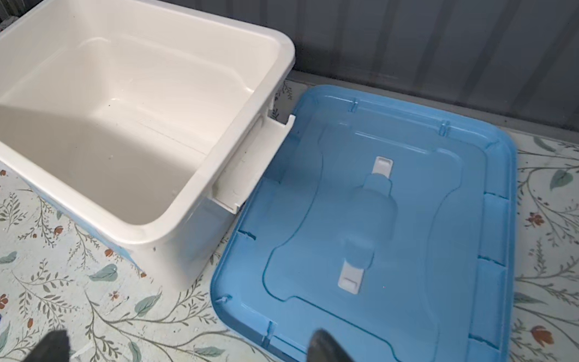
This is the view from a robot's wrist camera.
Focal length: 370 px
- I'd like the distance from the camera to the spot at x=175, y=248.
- I'd say 28.6 centimetres.
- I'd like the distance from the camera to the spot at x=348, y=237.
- I'd say 42.8 centimetres.
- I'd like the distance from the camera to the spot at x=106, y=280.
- I'd say 38.1 centimetres.
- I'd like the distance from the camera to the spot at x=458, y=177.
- I'd say 47.9 centimetres.
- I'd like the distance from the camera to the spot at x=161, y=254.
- I'd say 27.6 centimetres.
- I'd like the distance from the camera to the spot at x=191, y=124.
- I'd say 48.4 centimetres.
